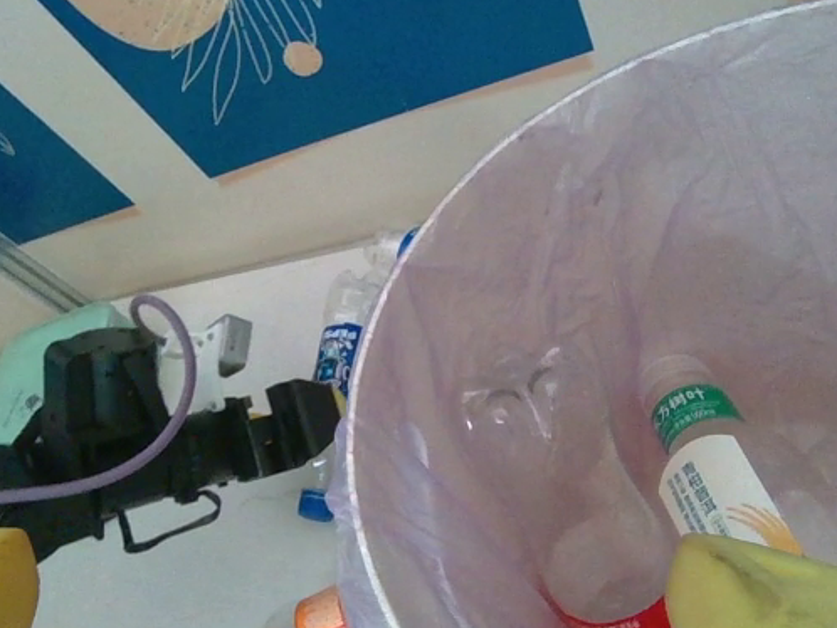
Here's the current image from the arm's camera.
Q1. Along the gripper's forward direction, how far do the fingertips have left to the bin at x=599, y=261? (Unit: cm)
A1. 21.3cm.

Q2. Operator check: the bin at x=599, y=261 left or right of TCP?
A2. Right.

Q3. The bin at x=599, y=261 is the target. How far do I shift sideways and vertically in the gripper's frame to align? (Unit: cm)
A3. 11.3cm right / 3.5cm down.

